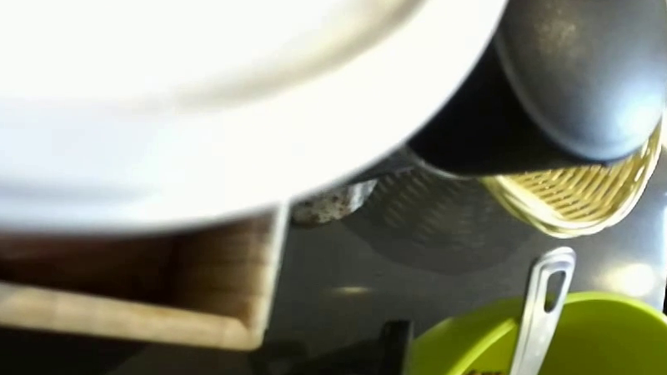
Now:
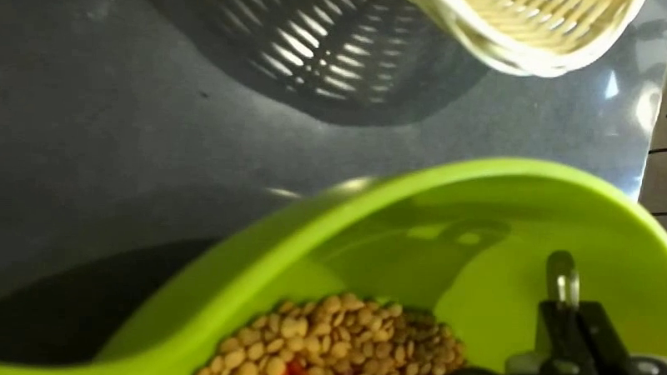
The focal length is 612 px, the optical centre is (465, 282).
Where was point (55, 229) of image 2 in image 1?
[307, 374]
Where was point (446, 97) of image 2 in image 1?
[521, 239]
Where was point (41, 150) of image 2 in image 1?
[298, 328]
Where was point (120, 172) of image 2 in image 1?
[338, 333]
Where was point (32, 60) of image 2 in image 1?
[292, 276]
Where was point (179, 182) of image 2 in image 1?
[368, 332]
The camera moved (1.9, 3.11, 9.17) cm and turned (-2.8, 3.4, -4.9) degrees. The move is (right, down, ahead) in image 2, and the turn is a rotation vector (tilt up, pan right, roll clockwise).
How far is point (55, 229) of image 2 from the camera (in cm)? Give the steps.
Match in image 1: (307, 374)
Lens distortion: small
Corrected for the turn = (307, 374) rotated by (2.8, -3.4, 4.9) degrees = (263, 329)
Disparity in x = 263 − 55 = 208 px
Pixels from centre = 263 − 465 = -202 px
Depth = (focal length × move right − pixels from centre × move ahead) / disparity = (612 × 1.9 − (-202) × 9.17) / 208 = (1162.8 − (-1852.34)) / 208 = 3015.14 / 208 = 14.5 cm
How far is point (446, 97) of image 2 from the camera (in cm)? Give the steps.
Match in image 1: (521, 239)
Lens distortion: small
Corrected for the turn = (521, 239) rotated by (2.8, -3.4, 4.9) degrees = (489, 212)
Disparity in y = 212 − 97 = 115 px
Pixels from centre = 212 − 282 = -70 px
Depth = (focal length × move down − pixels from centre × move ahead) / disparity = (612 × 3.11 − (-70) × 9.17) / 115 = (1903.32 − (-641.9)) / 115 = 2545.22 / 115 = 22.1 cm
